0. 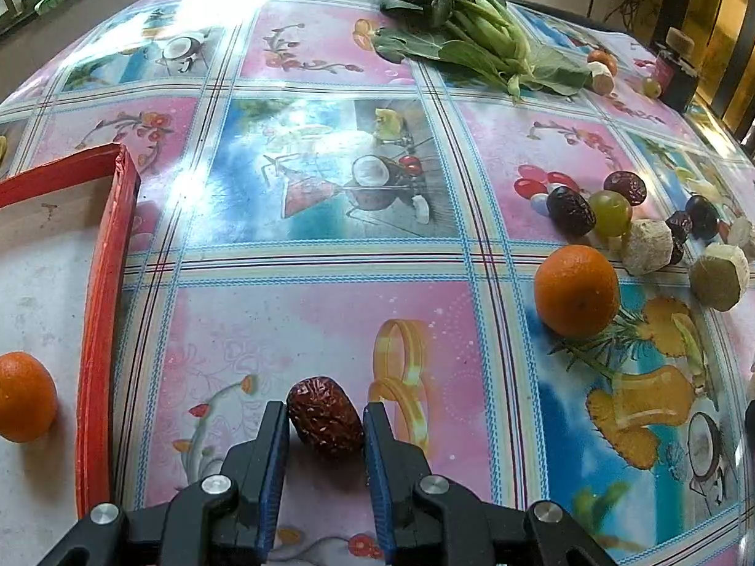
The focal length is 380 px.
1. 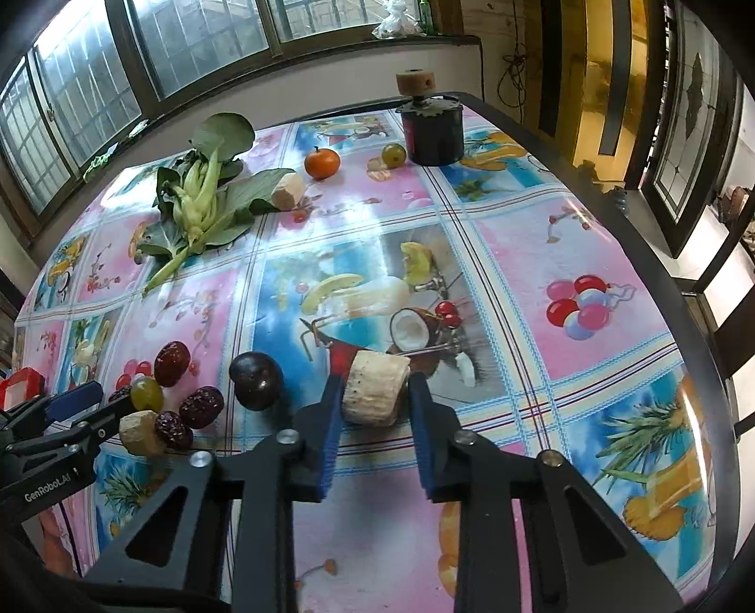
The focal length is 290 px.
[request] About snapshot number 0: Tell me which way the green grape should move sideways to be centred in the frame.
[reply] left
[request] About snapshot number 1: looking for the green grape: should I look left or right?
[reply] left
